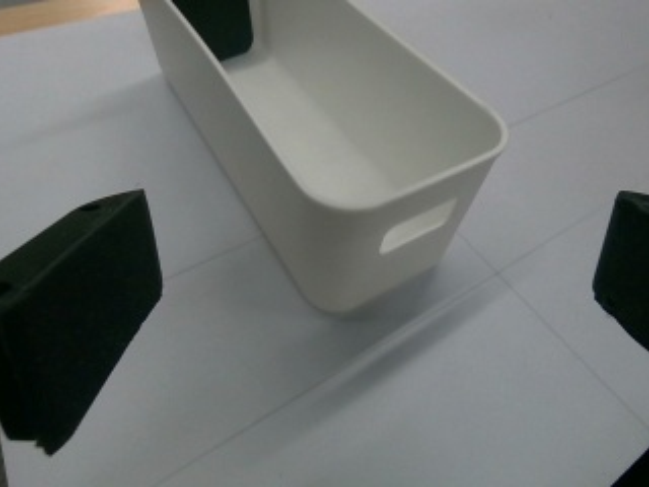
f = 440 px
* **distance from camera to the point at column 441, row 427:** 201 mm
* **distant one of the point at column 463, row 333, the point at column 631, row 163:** the point at column 631, row 163
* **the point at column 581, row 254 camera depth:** 262 mm
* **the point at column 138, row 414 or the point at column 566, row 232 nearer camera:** the point at column 138, row 414
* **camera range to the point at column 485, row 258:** 258 mm
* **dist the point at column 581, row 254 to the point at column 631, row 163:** 110 mm
